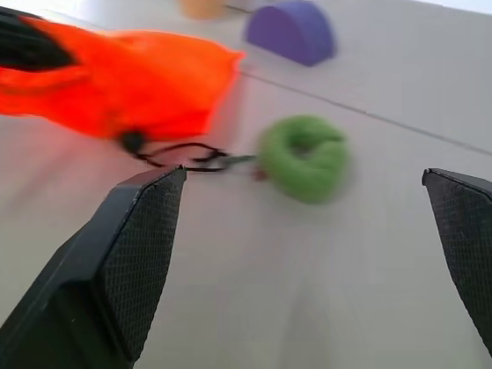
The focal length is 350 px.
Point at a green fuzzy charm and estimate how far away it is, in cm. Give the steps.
Pixel: (304, 152)
Opposite edges: (266, 131), (341, 181)
Apparent size = sqrt((341 - 266)^2 + (181 - 131)^2) = 90 px
Real size: about 5.8 cm
Depth = focal length * real size / apparent size = 350 * 5.8 / 90 = 22.6 cm
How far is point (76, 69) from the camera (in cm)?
20.9
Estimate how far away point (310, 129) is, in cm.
23.7
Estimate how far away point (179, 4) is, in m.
0.51
